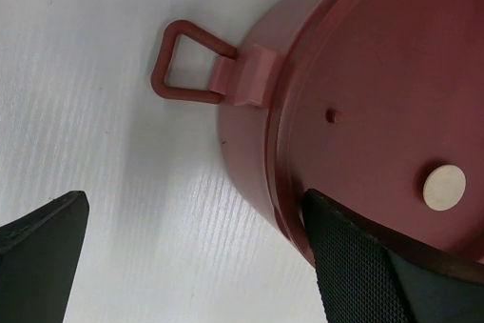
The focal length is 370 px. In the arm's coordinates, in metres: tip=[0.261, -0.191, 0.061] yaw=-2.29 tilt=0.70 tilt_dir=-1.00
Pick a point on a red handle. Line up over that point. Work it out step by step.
Red handle: pixel (178, 28)
Where the gripper would land: (170, 169)
Offset right in the picture: about 0.004 m
Offset up in the picture: about 0.071 m
Picture right, in the arm's axes = (cos(yaw), sin(yaw)) = (cos(-2.29), sin(-2.29)) = (-0.659, -0.752)
Picture up, in the arm's axes = (-sin(yaw), cos(yaw)) = (0.752, -0.659)
Move = offset right * picture right + offset up * picture up = 0.004 * (-0.659, -0.752) + 0.071 * (0.752, -0.659) = (0.051, -0.050) m
New position = tip + move = (0.261, -0.191) + (0.051, -0.050) = (0.312, -0.241) m
Distance to move = sqrt(0.051^2 + (-0.050)^2) = 0.071 m
Lined up before moving (within 0.02 m)? 0.071 >= 0.02, so no
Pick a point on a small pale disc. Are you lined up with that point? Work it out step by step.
Small pale disc: pixel (446, 182)
Where the gripper would land: (170, 169)
Offset right in the picture: about 0.111 m
Offset up in the picture: about 0.003 m
Picture right, in the arm's axes = (cos(yaw), sin(yaw)) = (cos(-2.29), sin(-2.29)) = (-0.659, -0.752)
Picture up, in the arm's axes = (-sin(yaw), cos(yaw)) = (0.752, -0.659)
Move = offset right * picture right + offset up * picture up = 0.111 * (-0.659, -0.752) + 0.003 * (0.752, -0.659) = (-0.071, -0.085) m
New position = tip + move = (0.261, -0.191) + (-0.071, -0.085) = (0.190, -0.276) m
Distance to move = sqrt((-0.071)^2 + (-0.085)^2) = 0.111 m
Lined up (within 0.02 m)? 0.111 >= 0.02, so no
